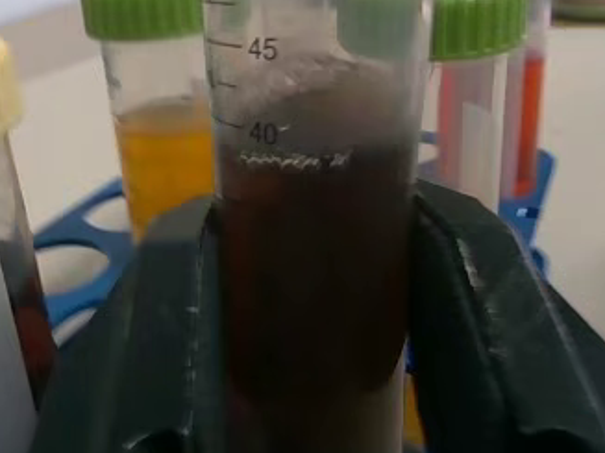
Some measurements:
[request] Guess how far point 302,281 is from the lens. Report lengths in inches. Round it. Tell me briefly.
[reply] Estimated at 3 in.
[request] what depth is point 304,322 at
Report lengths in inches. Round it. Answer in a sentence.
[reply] I'd estimate 3 in.
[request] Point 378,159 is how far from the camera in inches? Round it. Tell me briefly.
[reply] Looks like 3 in.
